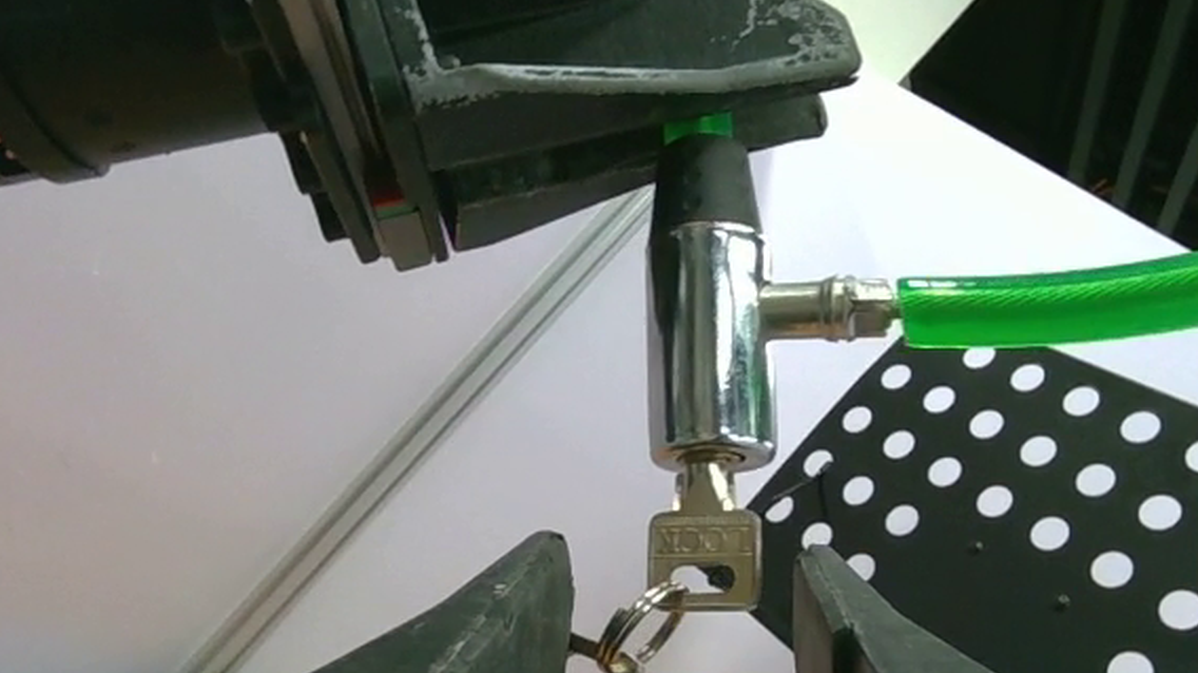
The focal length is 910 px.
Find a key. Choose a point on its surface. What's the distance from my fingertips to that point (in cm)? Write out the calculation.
Where the fingertips would meet: pixel (677, 556), depth ~ 14.9 cm
Key: pixel (701, 534), depth ~ 14.3 cm
Forward = object depth - fingertip depth = 14.3 - 14.9 = -0.6 cm
Right of the fingertips ~ 0.4 cm
Down from the fingertips ~ -0.4 cm
Straight-line distance = sqrt(forward**2 + right**2 + down**2) = sqrt((-0.6)**2 + 0.4**2 + (-0.4)**2) = 0.8 cm
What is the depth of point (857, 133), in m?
0.916
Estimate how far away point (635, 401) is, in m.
0.876
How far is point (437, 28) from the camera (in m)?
0.143
